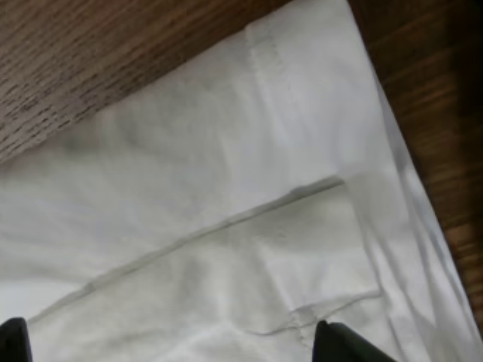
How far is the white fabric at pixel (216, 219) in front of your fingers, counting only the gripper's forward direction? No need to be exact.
5 centimetres

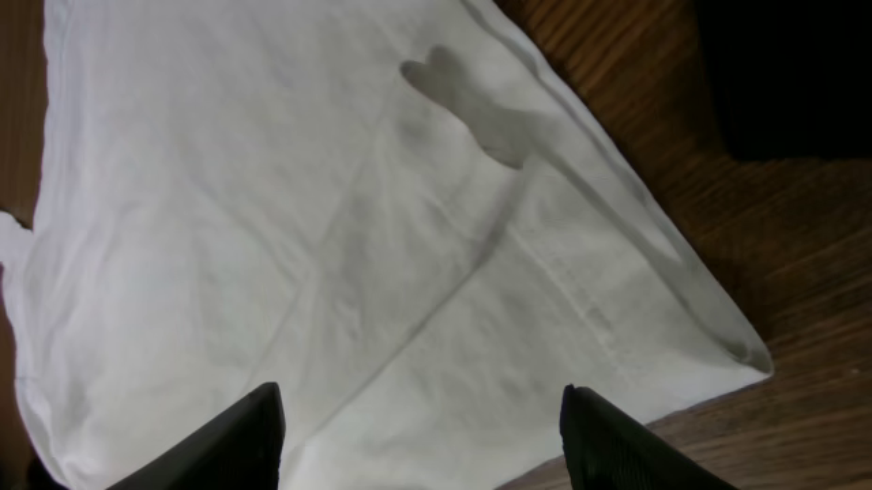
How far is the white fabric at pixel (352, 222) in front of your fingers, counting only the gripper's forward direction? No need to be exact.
9 centimetres

